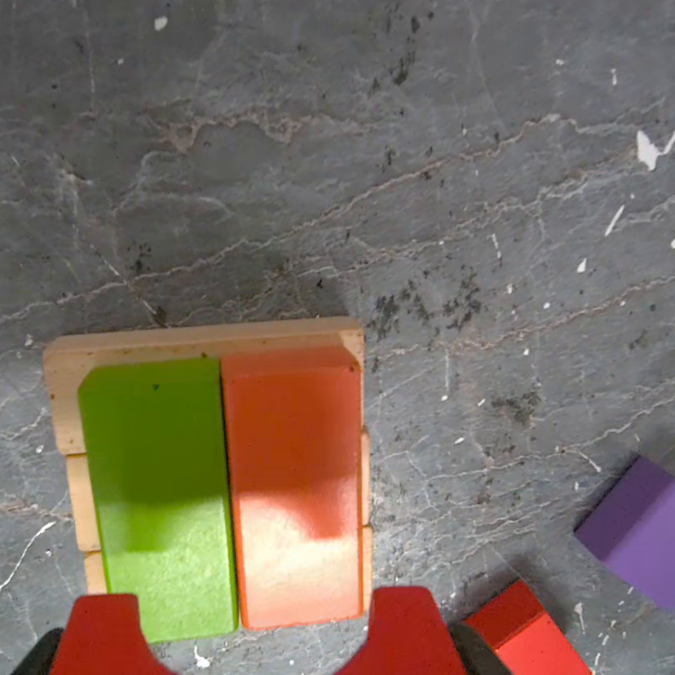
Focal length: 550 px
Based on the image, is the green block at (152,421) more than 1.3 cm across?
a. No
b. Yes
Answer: b. Yes
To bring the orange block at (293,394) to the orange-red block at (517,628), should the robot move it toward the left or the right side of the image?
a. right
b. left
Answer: a. right
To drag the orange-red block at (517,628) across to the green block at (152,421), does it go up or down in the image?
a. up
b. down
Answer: a. up
